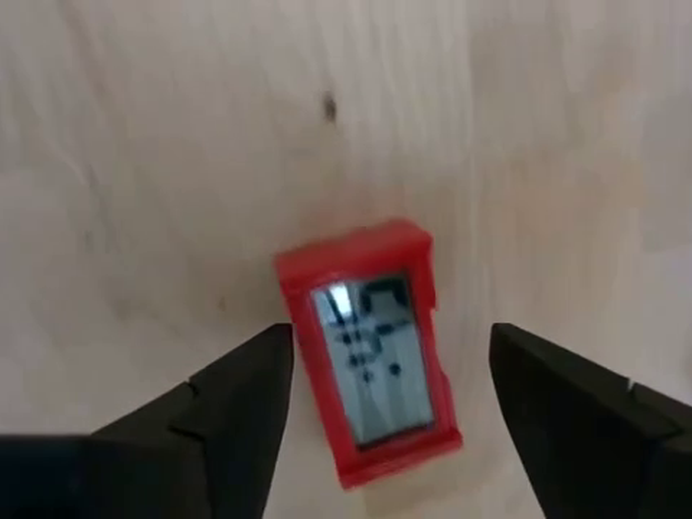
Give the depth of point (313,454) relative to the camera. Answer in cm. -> 13.9 centimeters
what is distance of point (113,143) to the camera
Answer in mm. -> 100 millimeters
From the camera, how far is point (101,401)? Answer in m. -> 0.118 meters
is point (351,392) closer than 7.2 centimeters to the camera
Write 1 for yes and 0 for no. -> 0
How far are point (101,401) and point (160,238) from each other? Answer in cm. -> 4.6 centimeters
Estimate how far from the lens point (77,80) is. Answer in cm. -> 9.4 centimeters
